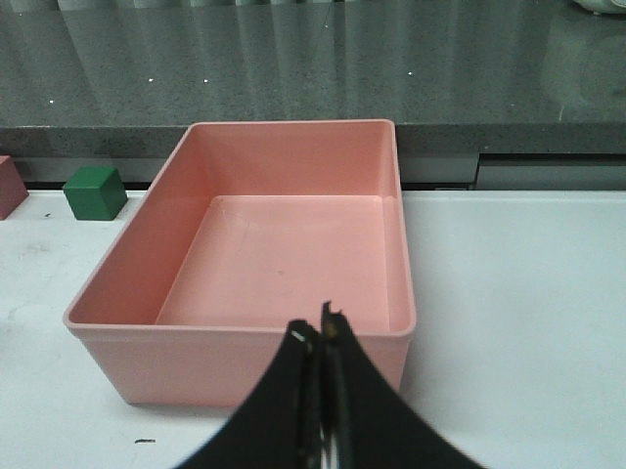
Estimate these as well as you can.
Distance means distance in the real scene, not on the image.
distance between the spot at pixel [525, 363] and the spot at pixel [135, 157] - 502 millimeters
the spot at pixel [151, 141] distance from lens - 603 millimeters
camera range to the spot at pixel [572, 415] - 362 millimeters
measured depth of the spot at pixel [538, 417] - 362 millimeters
Distance (the spot at pixel [92, 447], the spot at pixel [151, 141]) - 362 millimeters
closer to camera (the spot at pixel [135, 157] vs the spot at pixel [525, 363]) - the spot at pixel [525, 363]
